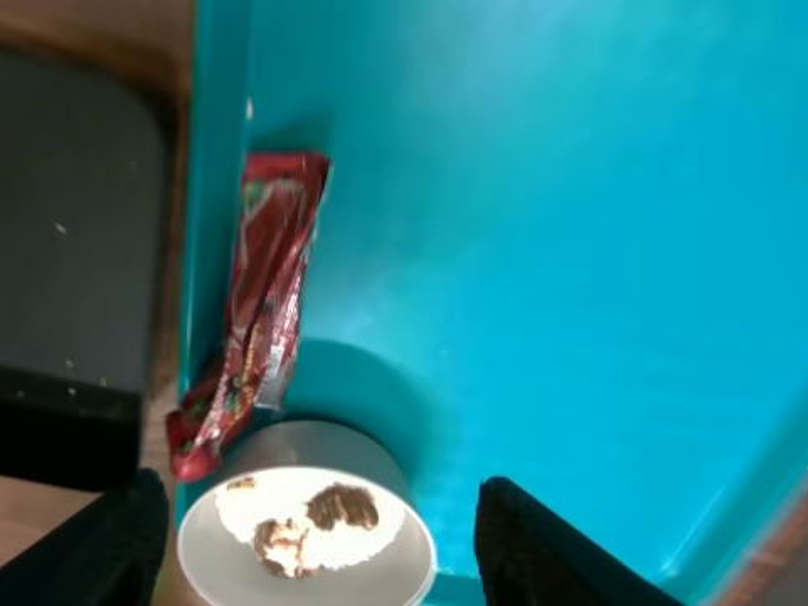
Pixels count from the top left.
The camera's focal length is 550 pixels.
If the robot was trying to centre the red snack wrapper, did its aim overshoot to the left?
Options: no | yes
no

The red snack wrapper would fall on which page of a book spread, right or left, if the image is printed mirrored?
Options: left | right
right

